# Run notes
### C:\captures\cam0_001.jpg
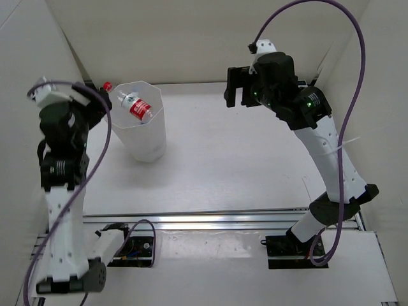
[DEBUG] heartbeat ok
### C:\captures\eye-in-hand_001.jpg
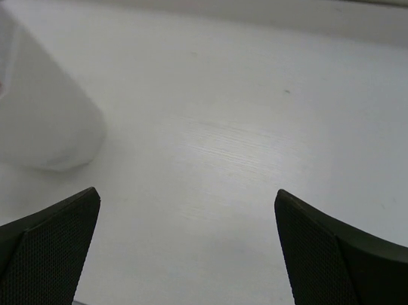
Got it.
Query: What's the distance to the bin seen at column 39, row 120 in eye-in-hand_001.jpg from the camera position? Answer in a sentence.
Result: The estimated depth of the bin seen at column 39, row 120 in eye-in-hand_001.jpg from the camera is 0.382 m.
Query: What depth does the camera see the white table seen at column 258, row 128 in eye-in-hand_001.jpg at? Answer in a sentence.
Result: Looking through the camera, the white table seen at column 258, row 128 in eye-in-hand_001.jpg is about 0.570 m away.
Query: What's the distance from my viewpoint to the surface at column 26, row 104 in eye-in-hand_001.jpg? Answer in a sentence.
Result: The surface at column 26, row 104 in eye-in-hand_001.jpg has a depth from the camera of 0.347 m.
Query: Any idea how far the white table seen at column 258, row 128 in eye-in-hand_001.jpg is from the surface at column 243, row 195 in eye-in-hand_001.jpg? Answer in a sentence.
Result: The 3D distance between the white table seen at column 258, row 128 in eye-in-hand_001.jpg and the surface at column 243, row 195 in eye-in-hand_001.jpg comes to 0.132 m.
